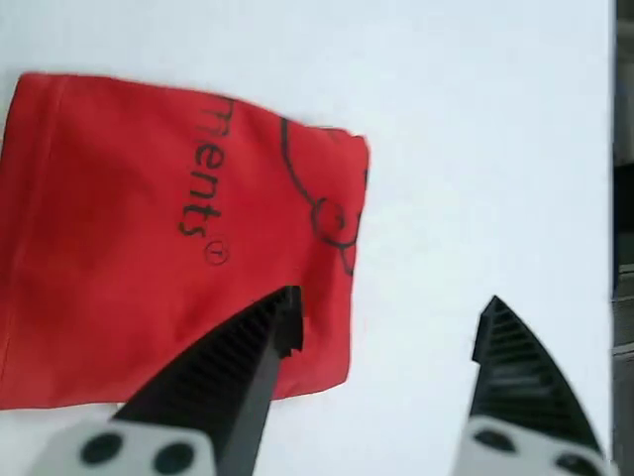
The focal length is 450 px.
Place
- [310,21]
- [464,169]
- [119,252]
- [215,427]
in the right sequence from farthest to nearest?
[464,169]
[310,21]
[119,252]
[215,427]

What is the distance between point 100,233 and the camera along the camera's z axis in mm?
191

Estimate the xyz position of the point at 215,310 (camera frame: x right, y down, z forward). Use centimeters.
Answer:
(-5.2, 3.3, 20.6)

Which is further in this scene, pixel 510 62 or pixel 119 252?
pixel 510 62

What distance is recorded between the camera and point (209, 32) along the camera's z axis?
227mm

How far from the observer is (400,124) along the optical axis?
266 mm

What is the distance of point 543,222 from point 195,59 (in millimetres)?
240

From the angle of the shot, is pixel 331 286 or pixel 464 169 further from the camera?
pixel 464 169

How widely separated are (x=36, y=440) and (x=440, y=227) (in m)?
0.24

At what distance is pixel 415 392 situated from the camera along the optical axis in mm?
271

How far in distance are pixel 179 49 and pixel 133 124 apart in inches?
2.13

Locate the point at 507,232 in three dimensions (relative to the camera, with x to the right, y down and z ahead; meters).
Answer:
(0.118, -0.004, 0.293)

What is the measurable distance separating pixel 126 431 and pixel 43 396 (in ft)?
0.48

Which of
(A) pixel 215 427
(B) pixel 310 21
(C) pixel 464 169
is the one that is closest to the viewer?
(A) pixel 215 427

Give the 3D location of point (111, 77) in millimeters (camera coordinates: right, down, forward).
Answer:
(-94, -70, 195)

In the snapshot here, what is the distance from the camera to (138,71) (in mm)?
217

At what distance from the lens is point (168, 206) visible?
20.3 centimetres

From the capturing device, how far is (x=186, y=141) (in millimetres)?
203

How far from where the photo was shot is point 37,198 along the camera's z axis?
182mm

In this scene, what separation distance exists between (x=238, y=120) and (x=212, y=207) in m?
0.04

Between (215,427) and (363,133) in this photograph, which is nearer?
(215,427)

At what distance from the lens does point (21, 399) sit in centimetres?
18.7

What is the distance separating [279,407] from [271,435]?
1.5 cm
